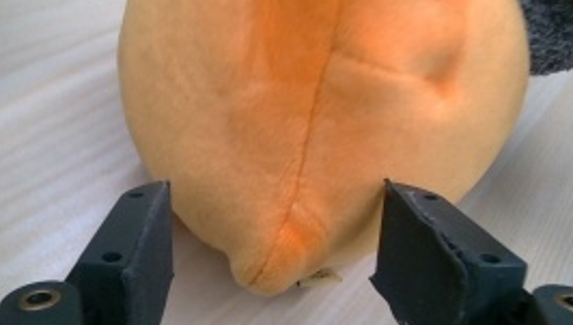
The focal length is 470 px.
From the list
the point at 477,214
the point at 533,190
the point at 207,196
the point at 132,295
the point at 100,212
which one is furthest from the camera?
the point at 533,190

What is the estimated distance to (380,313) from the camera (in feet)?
0.561

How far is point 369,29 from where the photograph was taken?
10.9 cm

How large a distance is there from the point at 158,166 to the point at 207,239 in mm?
23

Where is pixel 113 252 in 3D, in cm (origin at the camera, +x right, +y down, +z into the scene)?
(-2.8, 1.4, 7.1)

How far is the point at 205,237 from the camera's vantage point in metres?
0.118

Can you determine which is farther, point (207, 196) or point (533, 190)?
point (533, 190)

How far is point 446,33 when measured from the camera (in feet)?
0.380

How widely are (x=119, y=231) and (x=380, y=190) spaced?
5.5 centimetres

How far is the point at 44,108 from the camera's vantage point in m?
0.179

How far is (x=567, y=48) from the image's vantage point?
0.174m

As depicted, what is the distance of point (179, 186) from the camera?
4.41 inches

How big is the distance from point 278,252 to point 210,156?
0.029m

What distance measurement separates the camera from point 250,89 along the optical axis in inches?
4.39

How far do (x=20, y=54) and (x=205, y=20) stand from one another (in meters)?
0.127

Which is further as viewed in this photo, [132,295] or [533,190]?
[533,190]

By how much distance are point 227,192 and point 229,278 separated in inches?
2.07

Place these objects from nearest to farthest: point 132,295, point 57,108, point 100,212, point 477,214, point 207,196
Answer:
1. point 132,295
2. point 207,196
3. point 100,212
4. point 57,108
5. point 477,214

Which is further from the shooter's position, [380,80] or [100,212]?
[100,212]

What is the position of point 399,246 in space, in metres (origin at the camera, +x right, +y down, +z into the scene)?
(0.022, 0.017, 0.094)

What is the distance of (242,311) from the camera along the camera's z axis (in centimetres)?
15.2

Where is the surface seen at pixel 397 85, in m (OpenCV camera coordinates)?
(0.025, -0.018, 0.113)

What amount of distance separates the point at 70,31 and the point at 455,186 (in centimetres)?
18.7
